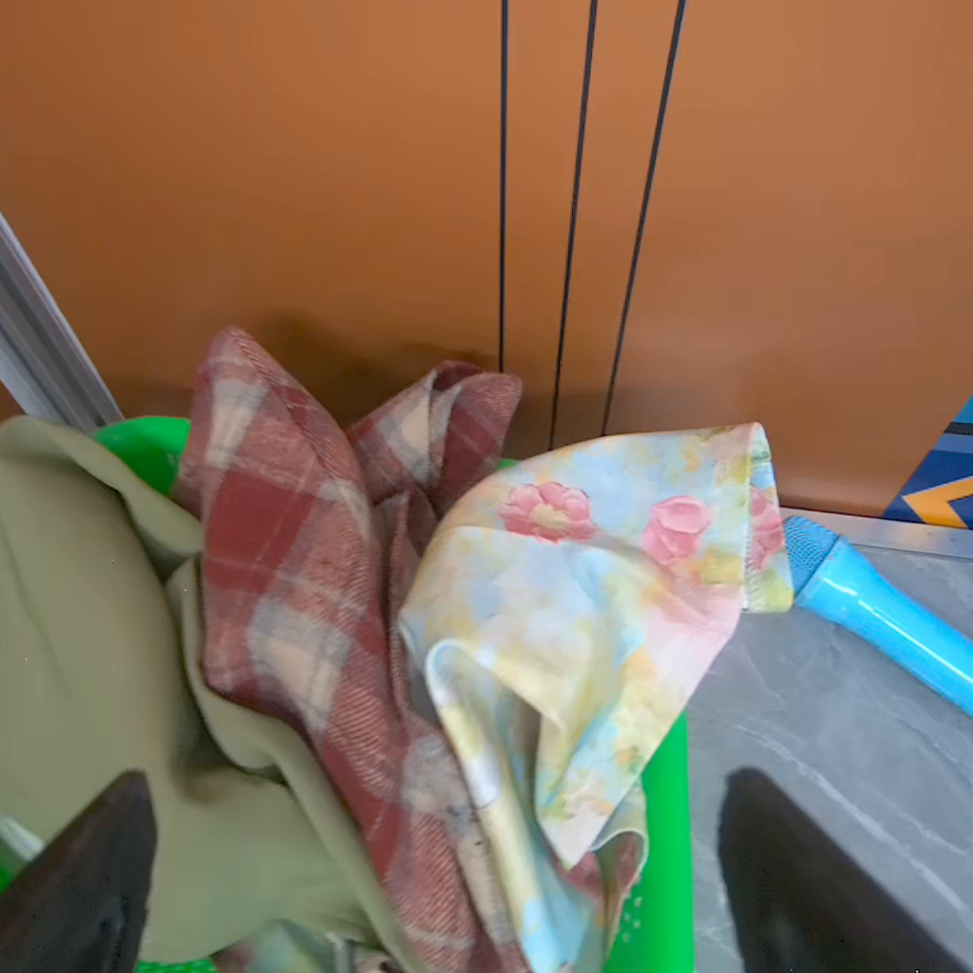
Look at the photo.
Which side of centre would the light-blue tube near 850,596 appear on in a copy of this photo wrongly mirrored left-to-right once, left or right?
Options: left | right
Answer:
left
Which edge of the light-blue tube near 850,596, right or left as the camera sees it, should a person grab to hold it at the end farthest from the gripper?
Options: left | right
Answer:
right
